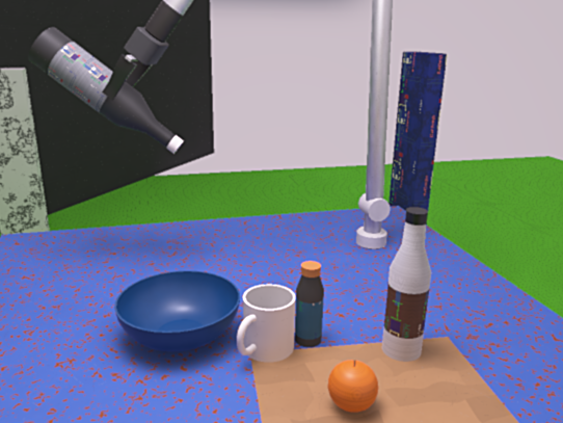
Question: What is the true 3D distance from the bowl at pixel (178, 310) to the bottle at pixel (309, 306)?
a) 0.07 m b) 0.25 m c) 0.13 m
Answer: b)

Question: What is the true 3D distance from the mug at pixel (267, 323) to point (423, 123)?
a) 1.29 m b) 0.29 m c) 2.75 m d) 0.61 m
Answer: a)

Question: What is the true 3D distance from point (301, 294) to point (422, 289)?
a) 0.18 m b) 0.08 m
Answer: a)

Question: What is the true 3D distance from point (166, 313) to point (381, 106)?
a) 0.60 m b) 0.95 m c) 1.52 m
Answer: a)

